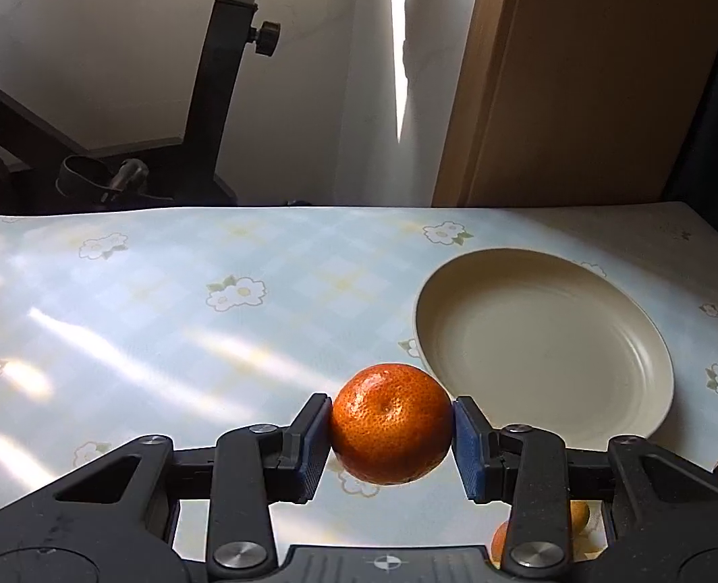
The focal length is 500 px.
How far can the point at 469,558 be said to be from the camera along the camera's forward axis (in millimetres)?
61

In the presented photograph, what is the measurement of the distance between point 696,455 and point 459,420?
0.273 meters

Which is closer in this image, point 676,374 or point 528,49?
point 676,374

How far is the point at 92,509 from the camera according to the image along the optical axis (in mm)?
67

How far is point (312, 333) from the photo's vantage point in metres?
0.348

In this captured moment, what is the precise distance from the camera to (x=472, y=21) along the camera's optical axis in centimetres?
47.0

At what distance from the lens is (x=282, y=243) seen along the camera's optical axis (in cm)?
42.6

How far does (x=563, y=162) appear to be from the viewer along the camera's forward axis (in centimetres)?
54.3

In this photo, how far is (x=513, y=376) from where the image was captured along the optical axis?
1.088 ft

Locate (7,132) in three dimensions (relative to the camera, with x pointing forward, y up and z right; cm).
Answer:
(63.3, 24.8, -56.1)

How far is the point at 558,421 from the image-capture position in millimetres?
303

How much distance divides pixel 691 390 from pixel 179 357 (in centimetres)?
38.3

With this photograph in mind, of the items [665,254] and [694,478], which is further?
[665,254]

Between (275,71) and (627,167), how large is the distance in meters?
0.729

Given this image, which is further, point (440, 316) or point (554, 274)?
point (554, 274)

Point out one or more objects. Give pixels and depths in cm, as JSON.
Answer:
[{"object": "orange tangerine", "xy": [391, 423], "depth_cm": 13.2}, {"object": "wooden panel", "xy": [600, 19], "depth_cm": 42.7}, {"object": "empty cream plate", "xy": [539, 343], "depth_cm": 35.7}]

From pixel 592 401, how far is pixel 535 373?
0.046 metres

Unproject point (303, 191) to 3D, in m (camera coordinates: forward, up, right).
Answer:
(1.188, 0.238, -0.134)
